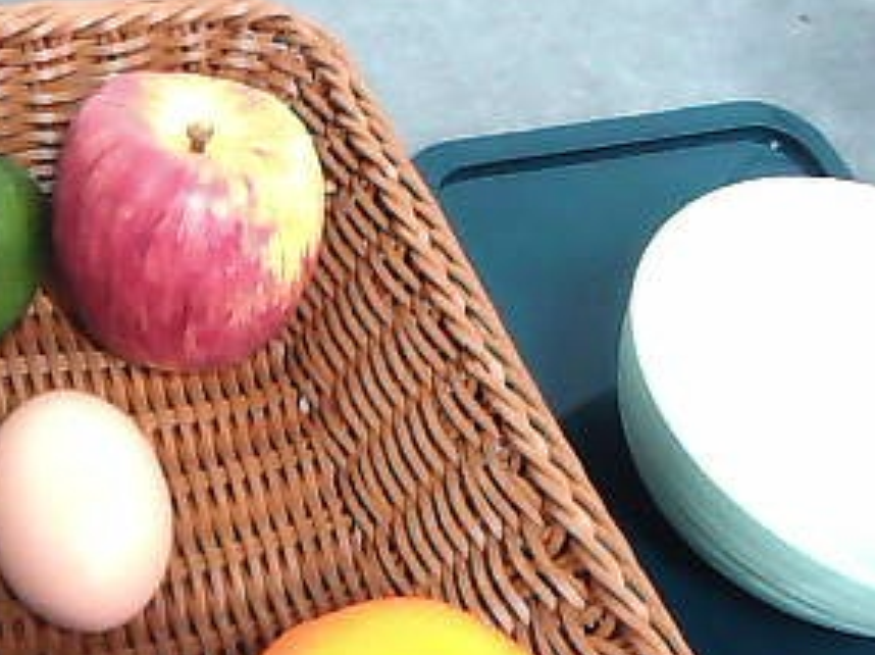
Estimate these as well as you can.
> Pushed sideways the short way to the frame's border, which border does the apple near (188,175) hit, left or right?
left
> Splitting the photo down the middle, which half would be safe to throw away if the apple is needed, left or right?
right
